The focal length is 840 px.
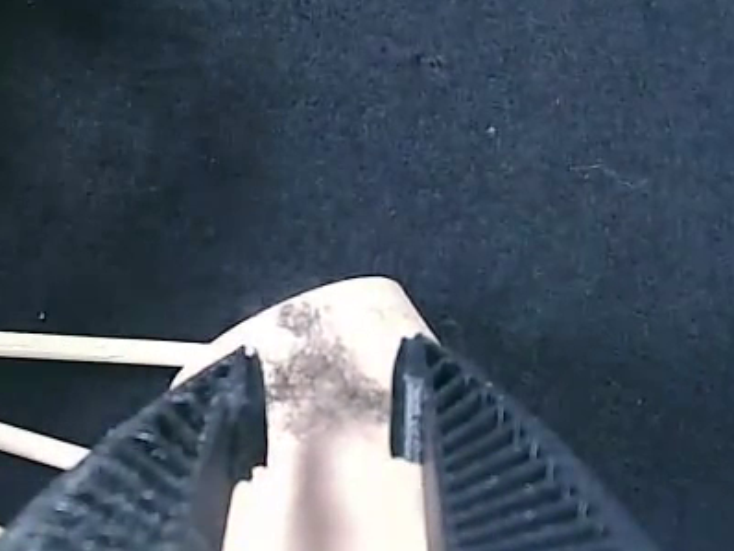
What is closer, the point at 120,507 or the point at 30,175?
the point at 120,507

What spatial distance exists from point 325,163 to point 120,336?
0.066m

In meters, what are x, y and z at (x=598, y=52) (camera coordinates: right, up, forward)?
(0.060, 0.058, 0.219)

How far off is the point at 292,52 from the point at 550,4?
0.227 ft

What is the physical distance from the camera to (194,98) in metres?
0.211

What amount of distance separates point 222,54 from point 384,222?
6.1cm

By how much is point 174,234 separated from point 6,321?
45 mm

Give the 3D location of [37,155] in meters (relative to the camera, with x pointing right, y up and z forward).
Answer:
(-0.083, 0.030, 0.206)

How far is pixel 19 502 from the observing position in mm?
188

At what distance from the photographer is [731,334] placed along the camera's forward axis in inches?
8.05

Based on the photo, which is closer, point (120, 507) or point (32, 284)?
point (120, 507)

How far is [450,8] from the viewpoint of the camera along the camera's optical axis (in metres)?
0.220

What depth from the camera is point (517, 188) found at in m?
0.210

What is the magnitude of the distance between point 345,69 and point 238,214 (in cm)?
4.7

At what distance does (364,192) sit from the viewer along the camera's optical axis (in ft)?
0.681

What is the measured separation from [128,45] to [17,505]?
0.382 ft

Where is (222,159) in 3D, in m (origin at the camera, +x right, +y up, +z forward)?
(-0.036, 0.029, 0.208)

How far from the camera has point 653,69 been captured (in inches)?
8.62

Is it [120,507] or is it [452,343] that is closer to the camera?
[120,507]

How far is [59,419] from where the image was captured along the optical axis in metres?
0.192

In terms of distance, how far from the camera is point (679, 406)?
200 mm
